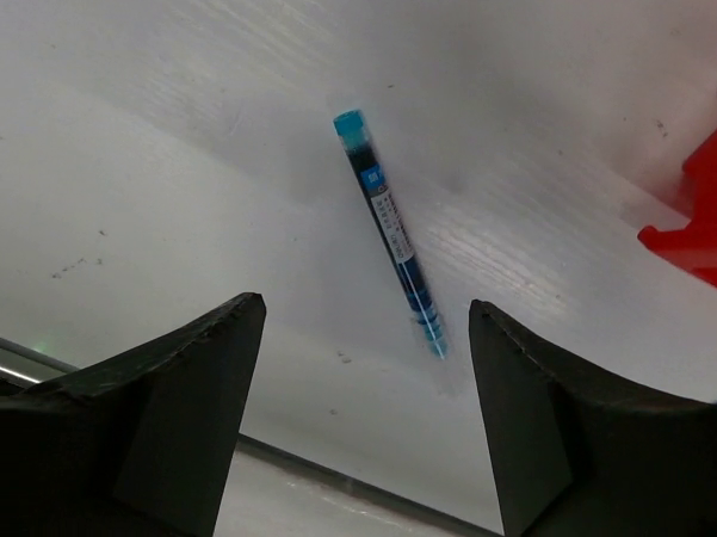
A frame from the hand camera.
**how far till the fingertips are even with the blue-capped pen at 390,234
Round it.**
0.04 m

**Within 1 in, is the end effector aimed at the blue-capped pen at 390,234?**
yes

